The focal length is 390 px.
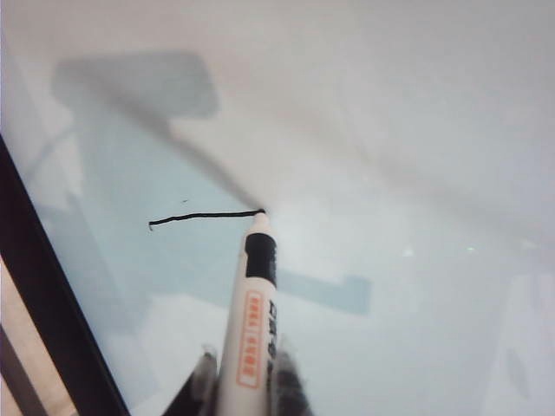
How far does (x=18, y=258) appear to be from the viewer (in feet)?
1.093

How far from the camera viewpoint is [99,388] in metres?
0.356

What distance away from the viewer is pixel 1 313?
1.099ft

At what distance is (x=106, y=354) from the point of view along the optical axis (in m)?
0.350

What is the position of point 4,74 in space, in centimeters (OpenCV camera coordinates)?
(-21.9, -10.4, 31.0)

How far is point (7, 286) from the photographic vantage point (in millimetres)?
330

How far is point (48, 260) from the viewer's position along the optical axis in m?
0.346

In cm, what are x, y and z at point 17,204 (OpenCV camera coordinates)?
(-22.8, -0.2, 34.1)

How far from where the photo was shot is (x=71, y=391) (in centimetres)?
34.1

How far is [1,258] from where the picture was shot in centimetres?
32.7

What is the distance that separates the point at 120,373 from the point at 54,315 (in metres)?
0.076

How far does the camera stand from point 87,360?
0.353 m

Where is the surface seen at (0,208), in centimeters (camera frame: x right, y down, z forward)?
(-23.8, 0.1, 33.4)
